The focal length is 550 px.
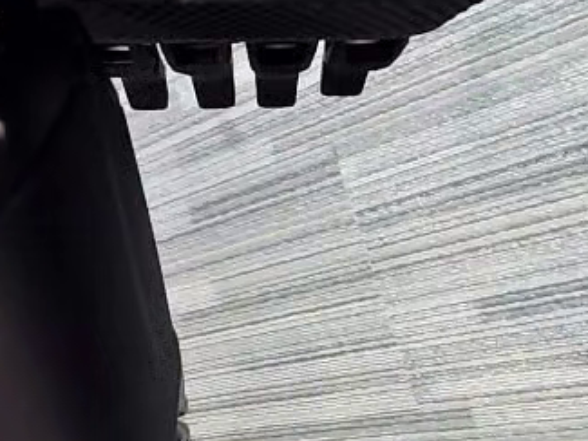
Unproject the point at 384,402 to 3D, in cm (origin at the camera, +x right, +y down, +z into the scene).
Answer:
(10.0, 20.7, 65.7)

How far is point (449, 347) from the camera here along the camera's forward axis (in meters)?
0.622

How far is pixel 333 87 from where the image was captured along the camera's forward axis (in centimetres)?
13.3

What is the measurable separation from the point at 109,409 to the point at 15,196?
25 millimetres

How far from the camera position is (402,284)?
63.1cm

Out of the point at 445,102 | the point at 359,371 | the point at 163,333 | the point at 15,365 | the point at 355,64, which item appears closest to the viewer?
the point at 15,365

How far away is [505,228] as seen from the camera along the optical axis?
23.05 inches

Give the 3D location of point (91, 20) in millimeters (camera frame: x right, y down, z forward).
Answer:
(-23, -23, 59)

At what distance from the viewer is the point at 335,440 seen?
68.5cm

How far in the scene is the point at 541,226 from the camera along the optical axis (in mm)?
574

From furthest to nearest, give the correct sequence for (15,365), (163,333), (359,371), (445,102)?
(359,371), (445,102), (163,333), (15,365)

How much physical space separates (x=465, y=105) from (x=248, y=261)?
1.014 ft

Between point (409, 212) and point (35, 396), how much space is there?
58.8cm

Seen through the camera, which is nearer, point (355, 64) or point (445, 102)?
point (355, 64)

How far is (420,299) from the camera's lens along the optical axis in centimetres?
62.6

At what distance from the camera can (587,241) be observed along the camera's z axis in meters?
0.563

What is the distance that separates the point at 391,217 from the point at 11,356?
1.951ft

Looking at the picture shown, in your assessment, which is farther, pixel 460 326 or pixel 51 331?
pixel 460 326

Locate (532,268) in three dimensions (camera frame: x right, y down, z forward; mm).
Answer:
(232, 46, 582)

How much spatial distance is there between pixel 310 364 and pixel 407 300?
0.146 metres

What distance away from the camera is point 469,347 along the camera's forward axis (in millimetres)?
615

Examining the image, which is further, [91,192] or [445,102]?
[445,102]

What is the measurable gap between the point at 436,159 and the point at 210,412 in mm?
441
